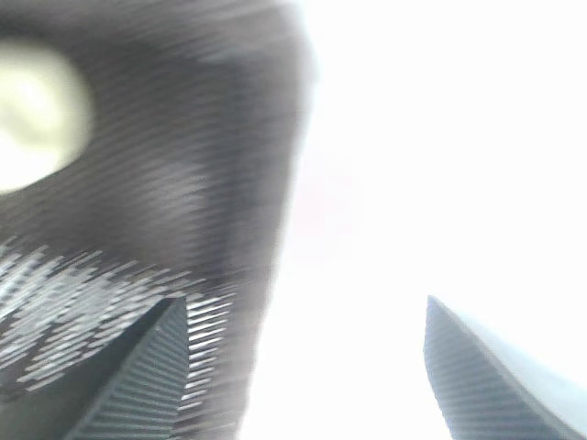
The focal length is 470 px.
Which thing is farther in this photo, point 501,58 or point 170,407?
point 501,58

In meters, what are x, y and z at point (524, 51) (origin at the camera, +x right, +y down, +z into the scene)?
(0.105, -0.073, 0.220)

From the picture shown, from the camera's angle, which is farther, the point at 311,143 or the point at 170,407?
the point at 311,143

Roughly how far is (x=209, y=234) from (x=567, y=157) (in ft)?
0.604

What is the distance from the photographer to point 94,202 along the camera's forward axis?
26.2 centimetres

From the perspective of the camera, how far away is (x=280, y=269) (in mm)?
258

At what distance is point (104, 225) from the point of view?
26.4 centimetres

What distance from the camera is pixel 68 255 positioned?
0.271 metres

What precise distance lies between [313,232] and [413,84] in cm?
8.9

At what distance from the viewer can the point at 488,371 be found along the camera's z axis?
0.086 metres

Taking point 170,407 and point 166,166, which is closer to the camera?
point 170,407

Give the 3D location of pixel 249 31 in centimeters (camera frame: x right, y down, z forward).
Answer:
(-2.3, -8.7, 22.9)

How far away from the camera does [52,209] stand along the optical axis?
0.871ft

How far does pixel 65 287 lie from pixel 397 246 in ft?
0.627

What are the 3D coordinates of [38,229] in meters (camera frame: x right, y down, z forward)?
(-0.147, 0.011, 0.270)

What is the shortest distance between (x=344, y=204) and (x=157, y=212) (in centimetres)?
10.2

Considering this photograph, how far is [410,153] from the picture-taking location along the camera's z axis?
235 millimetres

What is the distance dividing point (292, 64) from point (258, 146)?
44mm

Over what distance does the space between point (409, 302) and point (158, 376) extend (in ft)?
0.585

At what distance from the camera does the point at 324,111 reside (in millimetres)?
234

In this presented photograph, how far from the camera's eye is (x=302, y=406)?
276 millimetres
